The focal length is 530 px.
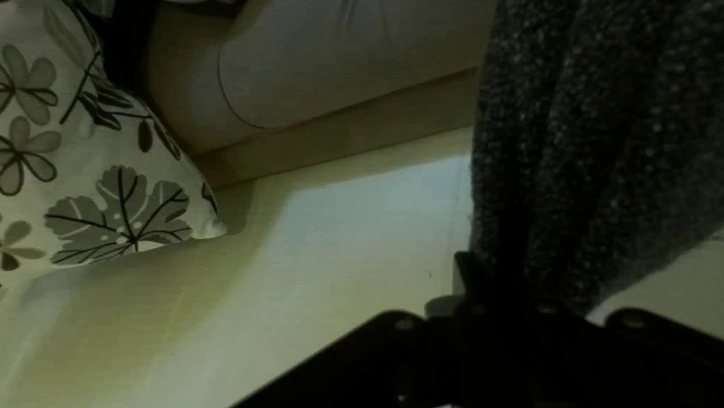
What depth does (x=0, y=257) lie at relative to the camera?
1.379 feet

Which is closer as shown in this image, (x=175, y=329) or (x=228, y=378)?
(x=228, y=378)

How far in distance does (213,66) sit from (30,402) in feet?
1.595

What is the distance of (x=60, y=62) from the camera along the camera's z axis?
412mm

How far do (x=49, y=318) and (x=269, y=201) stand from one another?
0.390 meters

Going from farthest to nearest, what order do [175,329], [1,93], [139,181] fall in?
[175,329] > [139,181] > [1,93]

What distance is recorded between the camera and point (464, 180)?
43.0 centimetres

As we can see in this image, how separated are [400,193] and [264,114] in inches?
5.35

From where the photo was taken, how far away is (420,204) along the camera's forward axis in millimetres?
445

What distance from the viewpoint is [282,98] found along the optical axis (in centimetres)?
44.1

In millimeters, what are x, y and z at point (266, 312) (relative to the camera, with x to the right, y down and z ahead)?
(-87, 100, 488)

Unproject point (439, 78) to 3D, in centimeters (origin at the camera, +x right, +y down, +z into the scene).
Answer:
(6.0, -9.6, 40.3)

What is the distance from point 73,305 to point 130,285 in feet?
0.392

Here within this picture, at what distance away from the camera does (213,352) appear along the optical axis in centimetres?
50.2

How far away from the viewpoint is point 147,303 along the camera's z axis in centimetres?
61.1

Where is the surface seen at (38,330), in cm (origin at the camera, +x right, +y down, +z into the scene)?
(-43.3, 17.1, 72.9)

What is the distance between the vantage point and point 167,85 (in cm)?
48.2

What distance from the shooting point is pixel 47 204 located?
0.416 m

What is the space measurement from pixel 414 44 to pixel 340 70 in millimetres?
63

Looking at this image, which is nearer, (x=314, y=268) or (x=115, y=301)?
(x=314, y=268)

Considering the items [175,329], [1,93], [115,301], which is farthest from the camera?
[115,301]

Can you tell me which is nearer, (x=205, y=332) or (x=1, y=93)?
(x=1, y=93)

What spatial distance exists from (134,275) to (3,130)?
1.016ft
